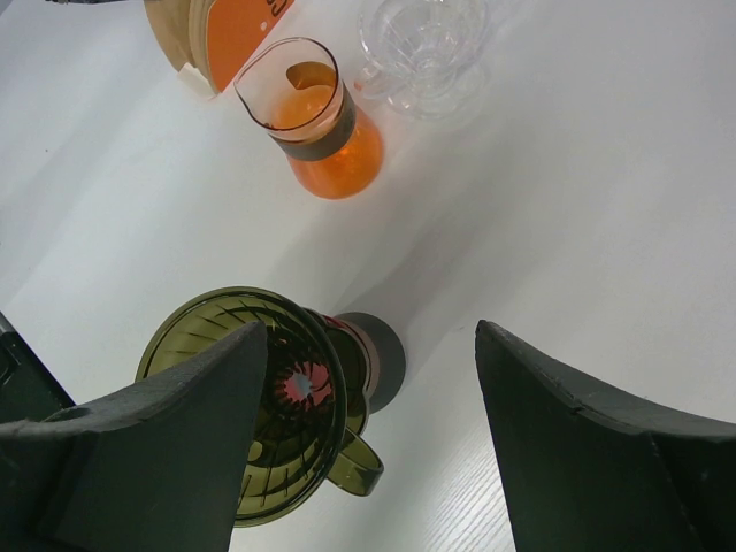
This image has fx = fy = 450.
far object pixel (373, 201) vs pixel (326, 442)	pixel (373, 201)
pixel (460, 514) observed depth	366 mm
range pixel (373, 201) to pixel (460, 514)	281 mm
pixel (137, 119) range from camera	494 mm
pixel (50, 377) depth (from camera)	467 mm
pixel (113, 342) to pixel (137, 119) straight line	245 mm
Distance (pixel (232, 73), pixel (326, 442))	415 mm
